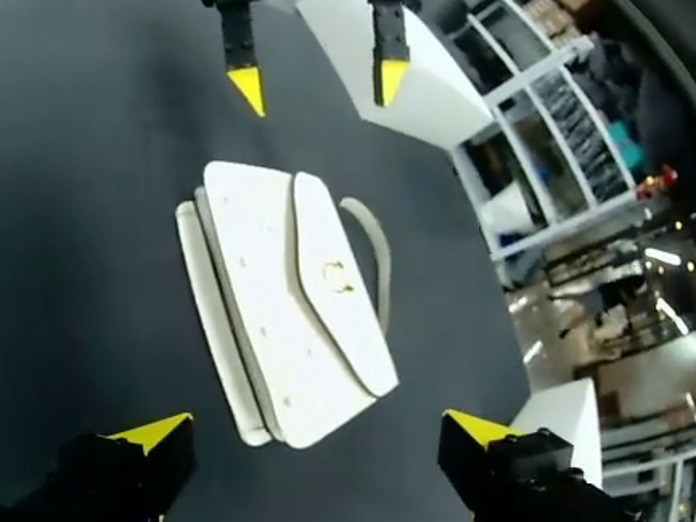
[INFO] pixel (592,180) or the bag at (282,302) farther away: Pixel (592,180).
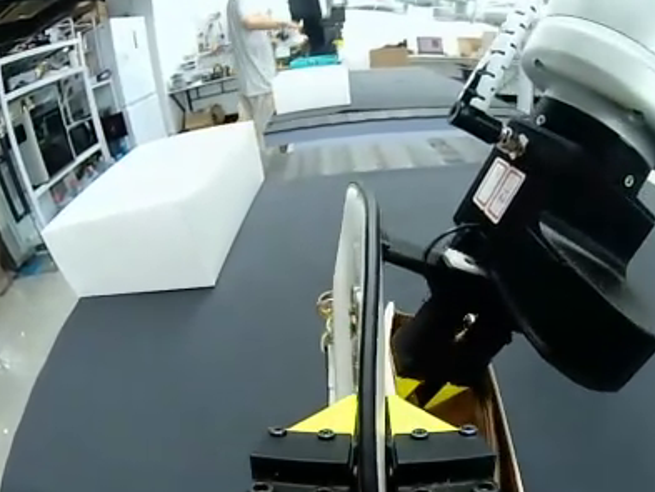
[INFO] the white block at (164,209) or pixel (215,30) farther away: Pixel (215,30).
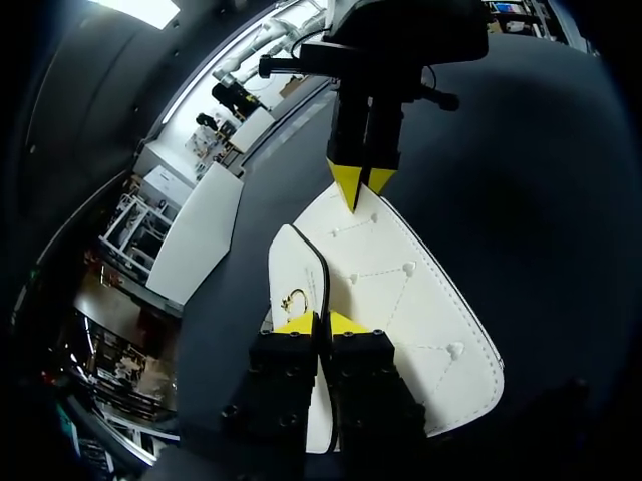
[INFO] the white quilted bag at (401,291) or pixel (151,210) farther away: Pixel (151,210).
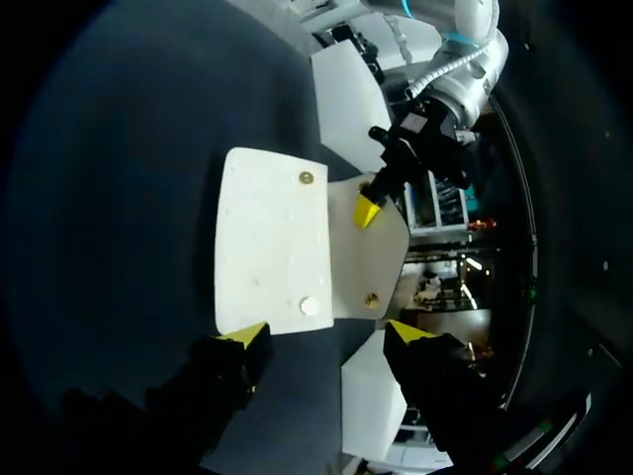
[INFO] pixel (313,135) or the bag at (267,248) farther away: Pixel (313,135).
